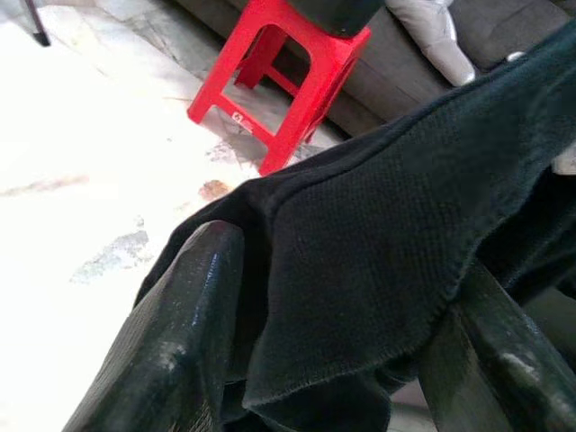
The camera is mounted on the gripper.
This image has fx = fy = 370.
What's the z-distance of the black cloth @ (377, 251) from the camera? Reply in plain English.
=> Around 0.072 m.
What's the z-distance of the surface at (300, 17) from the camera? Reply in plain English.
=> Around 0.803 m.
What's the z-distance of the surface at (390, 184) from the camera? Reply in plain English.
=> Around 0.072 m.
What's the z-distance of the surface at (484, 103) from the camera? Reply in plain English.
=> Around 0.067 m.
